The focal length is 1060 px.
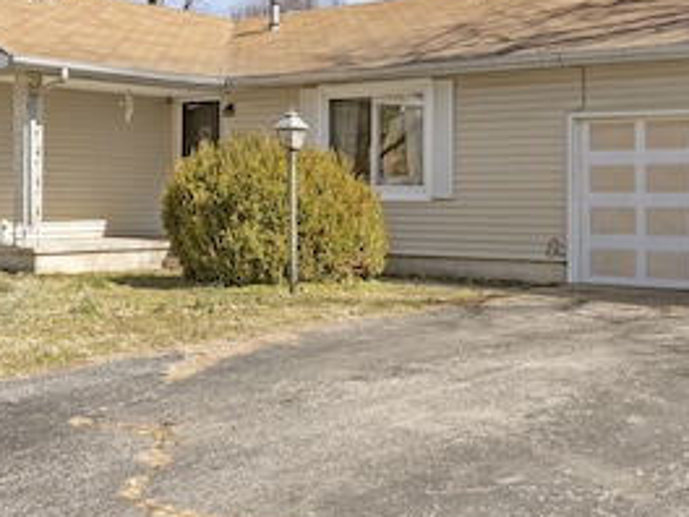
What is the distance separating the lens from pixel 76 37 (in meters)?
15.2

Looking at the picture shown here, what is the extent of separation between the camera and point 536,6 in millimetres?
14942

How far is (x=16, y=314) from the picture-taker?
1008cm

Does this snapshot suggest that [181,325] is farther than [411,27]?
No

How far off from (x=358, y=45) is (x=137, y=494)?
11.5 m

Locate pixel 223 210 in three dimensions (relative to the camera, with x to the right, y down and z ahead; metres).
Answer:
(-1.34, -0.56, 12.10)

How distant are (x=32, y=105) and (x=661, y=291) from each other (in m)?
8.24

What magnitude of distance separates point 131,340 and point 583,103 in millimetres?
6478

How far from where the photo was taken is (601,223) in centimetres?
1258

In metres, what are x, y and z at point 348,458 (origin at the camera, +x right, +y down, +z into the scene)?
(0.03, 0.94, 5.18)

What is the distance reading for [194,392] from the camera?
22.1ft

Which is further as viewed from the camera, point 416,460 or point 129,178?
point 129,178

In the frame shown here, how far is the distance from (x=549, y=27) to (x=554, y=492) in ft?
33.0

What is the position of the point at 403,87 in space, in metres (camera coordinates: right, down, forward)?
(0.79, -2.28, 14.02)

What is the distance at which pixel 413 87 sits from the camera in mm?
13902

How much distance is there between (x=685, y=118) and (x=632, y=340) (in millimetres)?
4284

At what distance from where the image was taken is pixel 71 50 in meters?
14.3

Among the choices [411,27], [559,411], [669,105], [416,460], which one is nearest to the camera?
[416,460]

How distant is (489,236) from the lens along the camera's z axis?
13.4 meters

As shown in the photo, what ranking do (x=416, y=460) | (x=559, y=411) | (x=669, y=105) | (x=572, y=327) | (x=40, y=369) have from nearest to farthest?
(x=416, y=460) → (x=559, y=411) → (x=40, y=369) → (x=572, y=327) → (x=669, y=105)

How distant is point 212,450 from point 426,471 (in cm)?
111

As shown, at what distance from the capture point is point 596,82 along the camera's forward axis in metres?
12.4

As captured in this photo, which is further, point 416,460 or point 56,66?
point 56,66
